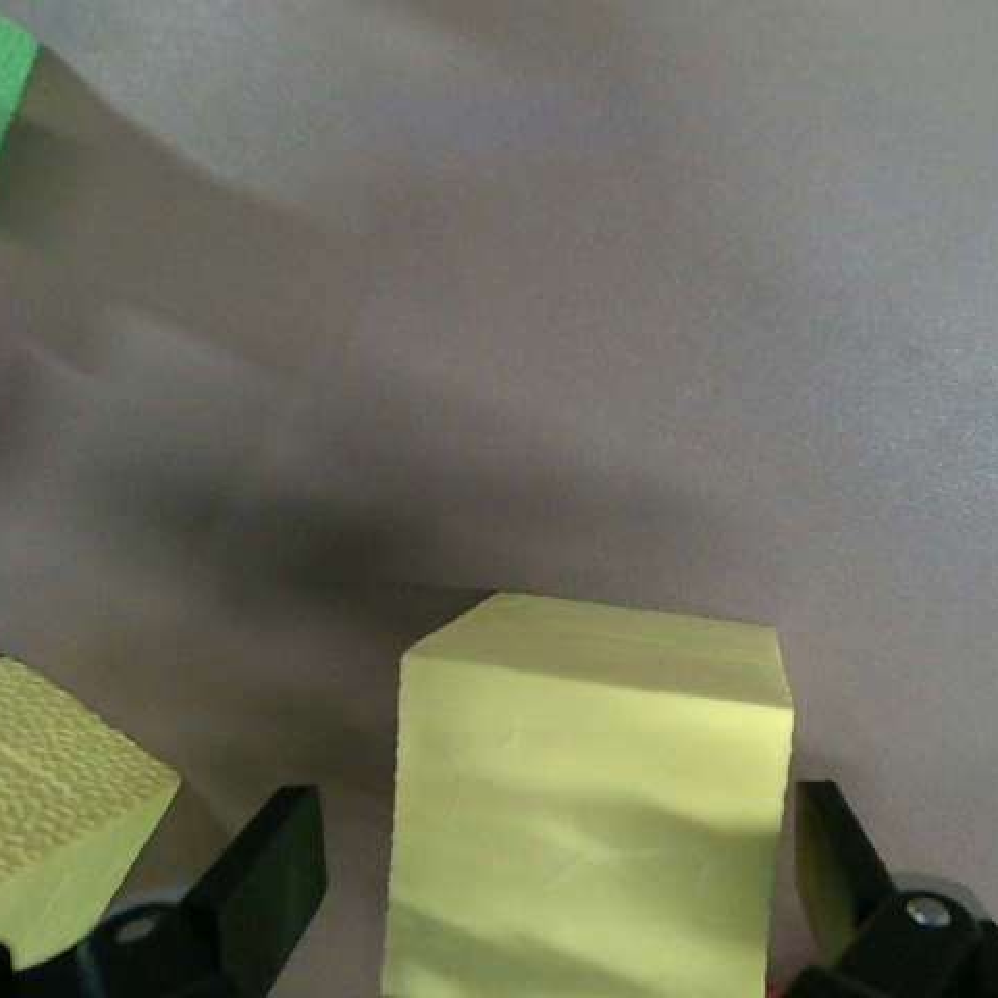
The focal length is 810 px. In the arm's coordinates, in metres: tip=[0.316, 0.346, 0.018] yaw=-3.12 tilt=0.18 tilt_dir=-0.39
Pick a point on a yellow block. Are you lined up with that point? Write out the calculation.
Yellow block: at (593, 799)
Going straight down, the gripper lands at: (560, 795)
Error right in the image ≈ 0.013 m
Error up in the image ≈ 0.014 m
Image right, in the arm's axes = (cos(yaw), sin(yaw)) = (cos(-3.12), sin(-3.12)) = (-1.000, -0.022)
Image up, in the arm's axes = (-sin(yaw), cos(yaw)) = (0.022, -1.000)
Move = error right × image right + error up × image up = 0.013 × (-1.000, -0.022) + 0.014 × (0.022, -1.000) = (-0.013, -0.014) m
Target = tip + move = (0.316, 0.346) + (-0.013, -0.014) = (0.303, 0.332) m
Length of the move = √((-0.013)² + (-0.014)²) = 0.019 m
Lined up (within 0.02 m)? 0.019 < 0.02, so yes
